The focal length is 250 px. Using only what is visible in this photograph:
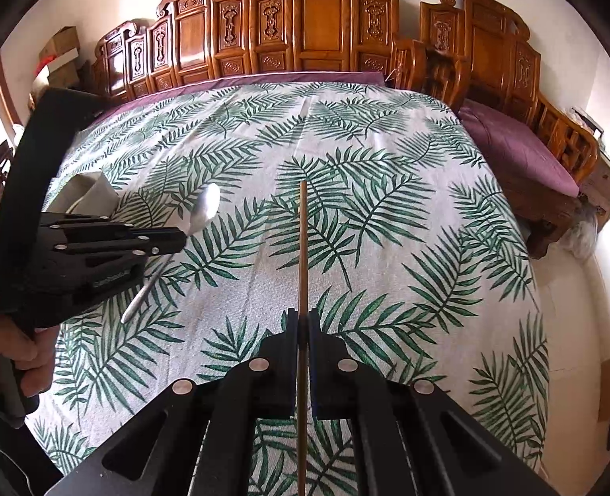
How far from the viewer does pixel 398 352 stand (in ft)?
0.508

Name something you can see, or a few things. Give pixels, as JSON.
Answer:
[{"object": "white holder", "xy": [85, 193]}, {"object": "wooden chopstick", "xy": [303, 243]}]

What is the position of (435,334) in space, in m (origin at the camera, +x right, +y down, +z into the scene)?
(0.101, 0.065, 0.161)

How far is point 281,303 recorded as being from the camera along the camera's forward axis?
18.2cm

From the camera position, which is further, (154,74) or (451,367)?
(154,74)

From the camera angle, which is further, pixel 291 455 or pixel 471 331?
pixel 471 331

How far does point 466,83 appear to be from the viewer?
42.6 cm

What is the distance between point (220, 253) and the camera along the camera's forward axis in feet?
0.696

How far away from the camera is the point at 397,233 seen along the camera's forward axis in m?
0.218

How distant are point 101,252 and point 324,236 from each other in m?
0.175

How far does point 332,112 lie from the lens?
0.377 metres

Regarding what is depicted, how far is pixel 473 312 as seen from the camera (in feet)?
0.547

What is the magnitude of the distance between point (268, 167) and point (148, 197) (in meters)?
0.165

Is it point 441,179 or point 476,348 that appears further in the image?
point 441,179

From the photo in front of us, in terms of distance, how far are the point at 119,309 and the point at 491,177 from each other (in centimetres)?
48.9

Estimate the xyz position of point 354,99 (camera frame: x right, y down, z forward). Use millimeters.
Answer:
(100, -299, 419)

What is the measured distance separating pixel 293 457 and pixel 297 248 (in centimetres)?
16.5

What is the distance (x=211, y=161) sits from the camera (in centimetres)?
30.2
